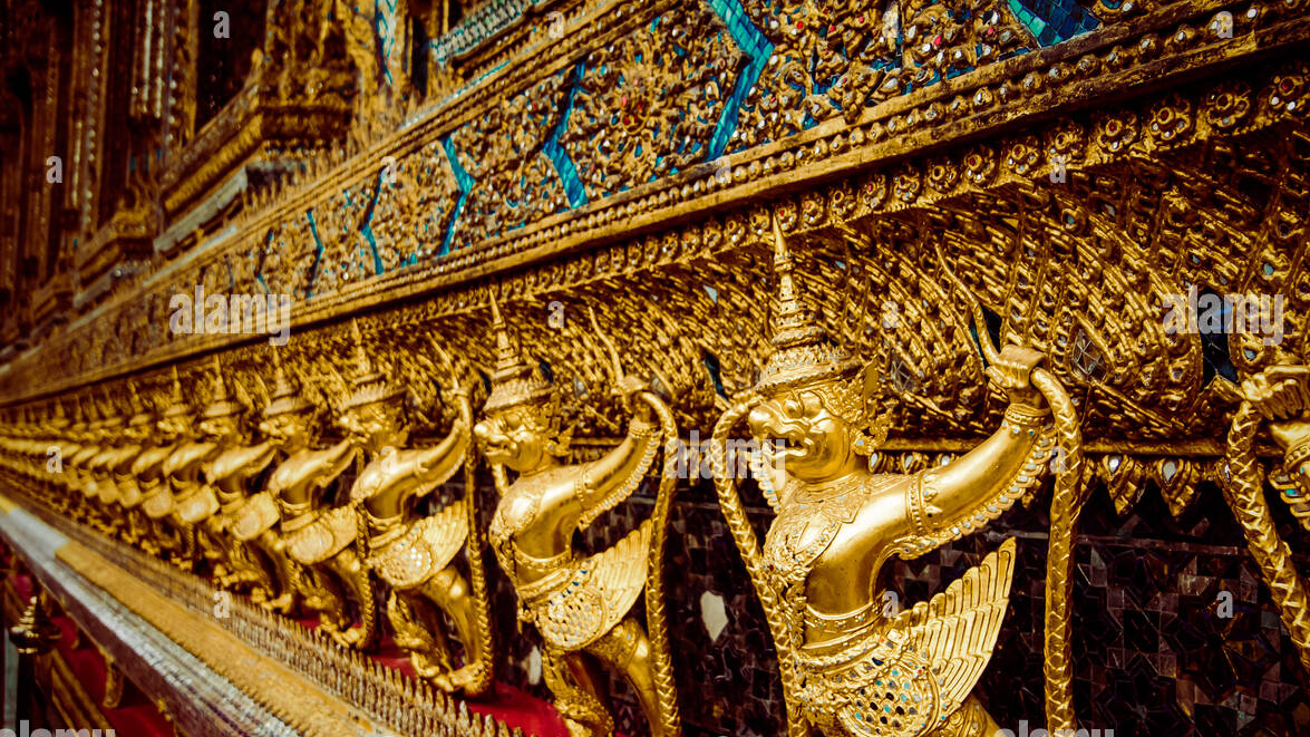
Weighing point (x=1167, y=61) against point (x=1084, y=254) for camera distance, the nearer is point (x=1167, y=61).
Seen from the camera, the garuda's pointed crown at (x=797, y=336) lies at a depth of 150 cm.
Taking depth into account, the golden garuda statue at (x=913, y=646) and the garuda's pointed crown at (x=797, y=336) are 44 cm apart.
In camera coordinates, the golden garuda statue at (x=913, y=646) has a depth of 144 cm.
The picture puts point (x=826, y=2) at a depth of 161 cm.
